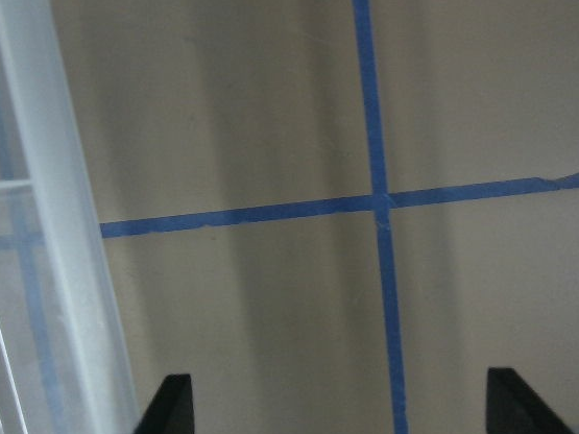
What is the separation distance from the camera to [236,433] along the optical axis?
1.142 ft

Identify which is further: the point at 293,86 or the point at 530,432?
the point at 293,86

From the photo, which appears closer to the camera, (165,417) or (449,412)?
(165,417)

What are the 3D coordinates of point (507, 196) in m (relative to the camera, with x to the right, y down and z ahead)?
(0.141, -0.013, 0.312)

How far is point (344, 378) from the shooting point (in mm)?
338

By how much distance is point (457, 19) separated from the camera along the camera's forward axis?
0.294 meters

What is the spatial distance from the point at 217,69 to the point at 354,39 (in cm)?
8.7

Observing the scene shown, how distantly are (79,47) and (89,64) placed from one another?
12 millimetres

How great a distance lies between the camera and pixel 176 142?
314mm

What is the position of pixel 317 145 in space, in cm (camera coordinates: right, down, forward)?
(1.8, -4.6, 31.1)

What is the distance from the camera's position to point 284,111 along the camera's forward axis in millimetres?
308

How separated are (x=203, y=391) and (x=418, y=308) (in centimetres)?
16.0

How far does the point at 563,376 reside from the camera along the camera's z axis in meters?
0.332

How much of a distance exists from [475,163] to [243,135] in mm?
150

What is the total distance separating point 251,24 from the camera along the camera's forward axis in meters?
0.299

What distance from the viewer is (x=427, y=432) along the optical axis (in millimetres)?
343

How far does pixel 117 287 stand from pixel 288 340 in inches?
4.78

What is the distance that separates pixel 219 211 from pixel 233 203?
0.034ft

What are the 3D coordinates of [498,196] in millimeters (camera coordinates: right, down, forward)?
(135, -13, 312)

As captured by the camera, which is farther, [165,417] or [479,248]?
[479,248]

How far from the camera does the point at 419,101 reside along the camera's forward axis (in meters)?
0.303
